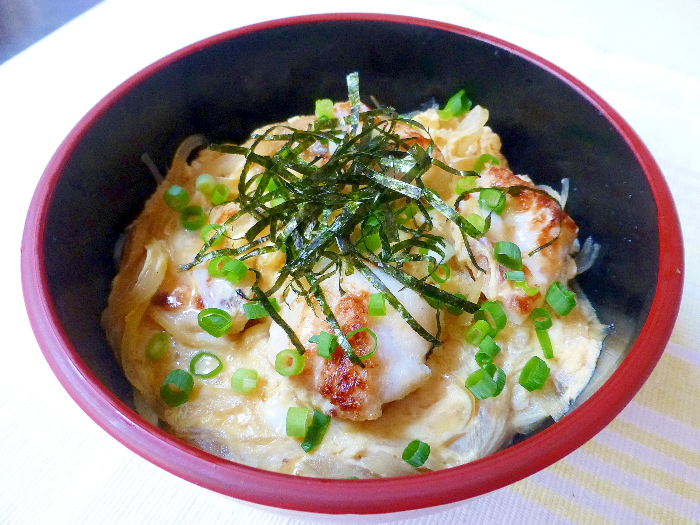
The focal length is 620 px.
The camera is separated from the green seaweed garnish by 6.0 inches.
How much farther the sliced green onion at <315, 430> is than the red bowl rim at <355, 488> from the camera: 1.1 inches.
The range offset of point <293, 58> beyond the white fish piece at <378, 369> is 2.4 inches.
